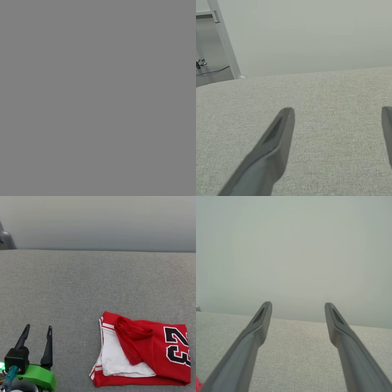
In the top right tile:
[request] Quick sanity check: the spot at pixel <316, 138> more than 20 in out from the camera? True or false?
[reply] False.
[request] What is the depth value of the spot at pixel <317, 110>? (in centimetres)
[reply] 32.6 cm from the camera.
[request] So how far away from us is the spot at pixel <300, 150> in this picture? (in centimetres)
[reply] Estimated at 26.6 cm.
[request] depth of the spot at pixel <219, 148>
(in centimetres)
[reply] Around 30.2 cm.
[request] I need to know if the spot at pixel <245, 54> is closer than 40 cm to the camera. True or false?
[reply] False.
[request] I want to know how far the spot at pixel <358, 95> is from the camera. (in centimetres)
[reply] 34.3 cm or so.
